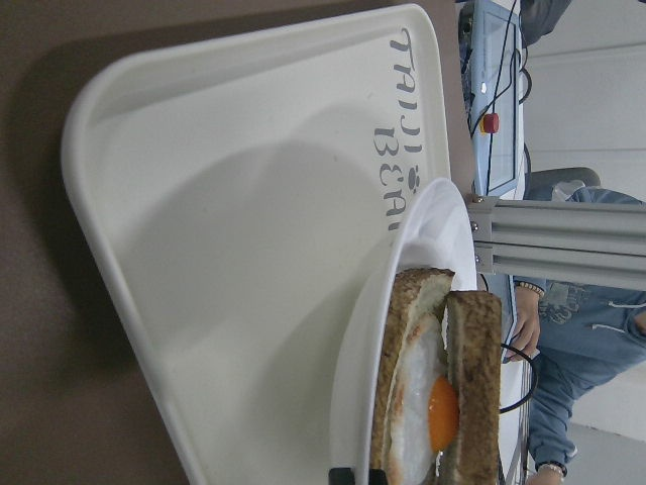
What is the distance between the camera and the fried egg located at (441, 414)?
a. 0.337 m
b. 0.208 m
b. 0.208 m
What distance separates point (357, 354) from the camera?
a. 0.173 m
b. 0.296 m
a. 0.173 m
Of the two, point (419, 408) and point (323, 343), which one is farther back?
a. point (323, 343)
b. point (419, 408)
a. point (323, 343)
